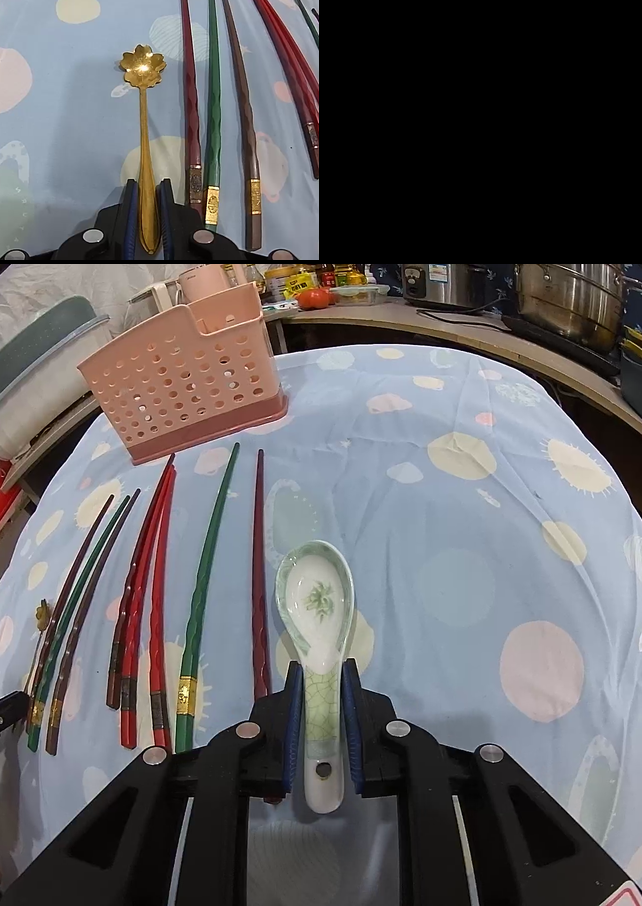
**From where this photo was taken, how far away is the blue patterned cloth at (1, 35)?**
Roughly 14.5 cm.

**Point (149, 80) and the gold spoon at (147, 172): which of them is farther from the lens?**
Point (149, 80).

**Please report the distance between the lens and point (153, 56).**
Roughly 15.9 cm.

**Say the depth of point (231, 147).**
Roughly 14.9 cm.

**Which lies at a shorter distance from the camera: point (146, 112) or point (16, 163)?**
Point (16, 163).

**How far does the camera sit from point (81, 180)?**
Roughly 12.2 cm.

